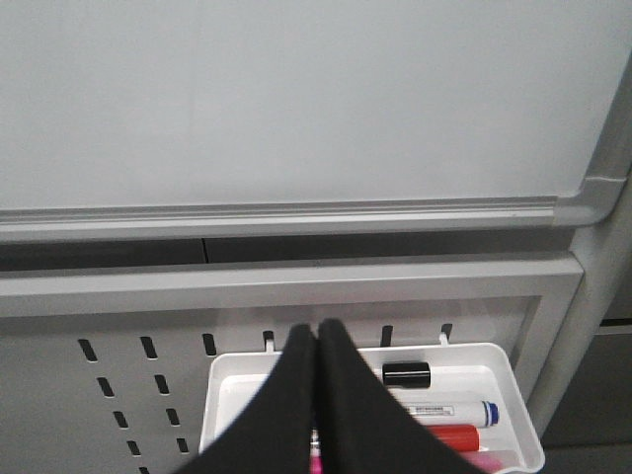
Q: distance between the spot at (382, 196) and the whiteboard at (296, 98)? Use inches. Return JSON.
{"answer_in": 3}

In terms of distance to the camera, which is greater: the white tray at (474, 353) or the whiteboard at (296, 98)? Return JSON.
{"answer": "white tray"}

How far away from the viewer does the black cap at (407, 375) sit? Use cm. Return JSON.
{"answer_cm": 33}

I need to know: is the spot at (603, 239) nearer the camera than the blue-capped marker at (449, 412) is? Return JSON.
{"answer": true}

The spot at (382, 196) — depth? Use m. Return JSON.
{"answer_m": 0.25}

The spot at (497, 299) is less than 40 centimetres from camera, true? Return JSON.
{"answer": true}

